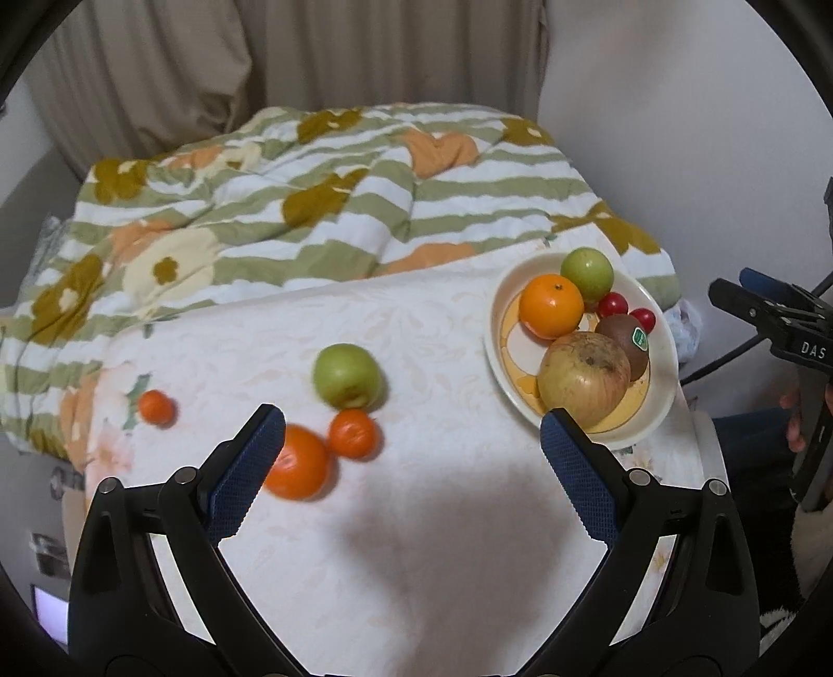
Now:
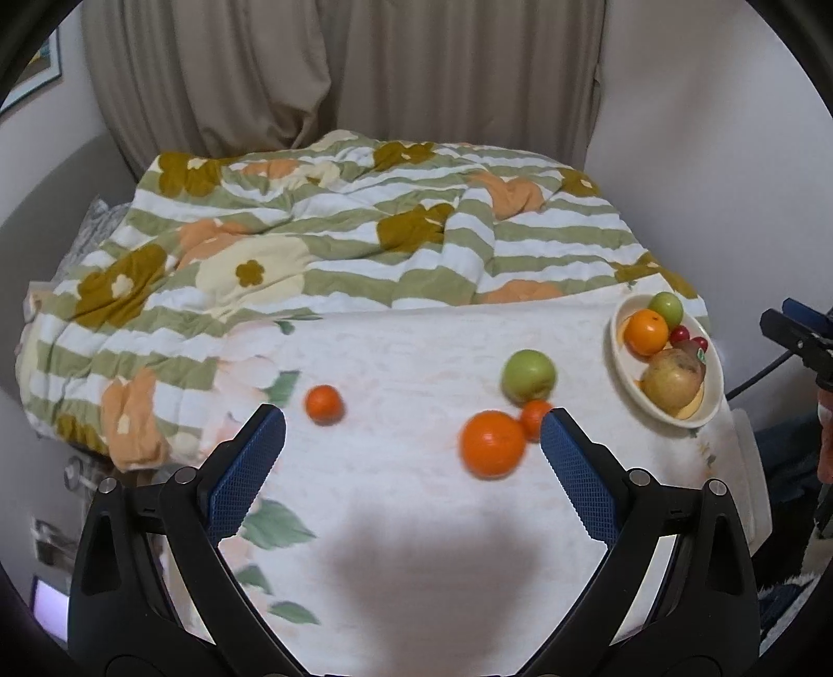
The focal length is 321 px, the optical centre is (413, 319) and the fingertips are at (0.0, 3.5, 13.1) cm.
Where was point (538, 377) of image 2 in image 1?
[345, 382]
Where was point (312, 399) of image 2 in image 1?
[143, 403]
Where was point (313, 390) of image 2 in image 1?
[145, 395]
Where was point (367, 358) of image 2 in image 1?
[200, 358]
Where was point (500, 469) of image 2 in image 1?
[304, 494]
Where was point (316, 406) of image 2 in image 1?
[146, 411]
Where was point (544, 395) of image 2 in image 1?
[365, 402]
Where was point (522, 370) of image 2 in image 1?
[328, 374]
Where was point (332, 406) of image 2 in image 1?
[161, 410]
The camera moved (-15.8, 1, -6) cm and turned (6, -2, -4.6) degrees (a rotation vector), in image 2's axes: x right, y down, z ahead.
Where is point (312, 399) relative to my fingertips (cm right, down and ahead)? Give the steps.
Match in image 1: (143, 403)
Lens distortion: too large to triangulate
Depth by eye ≈ 26.7 cm
Right of the camera ≈ -8.9 cm
Down from the camera ≈ 7.0 cm
Offset = (right, down, depth) − fingertips = (-8.9, 7.0, 26.7) − (0.0, 3.5, 13.1) = (-8.9, 3.5, 13.6) cm
Between the fingers? no
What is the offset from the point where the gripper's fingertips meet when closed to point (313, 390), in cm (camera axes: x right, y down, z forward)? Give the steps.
Match in image 1: (145, 395)
Lens distortion: too large to triangulate
Depth by eye ≈ 27.1 cm
Right of the camera ≈ -8.9 cm
Down from the camera ≈ 6.4 cm
Offset = (right, down, depth) − fingertips = (-8.9, 6.4, 27.1) − (0.0, 3.5, 13.1) = (-8.9, 2.9, 14.0) cm
Between the fingers? no
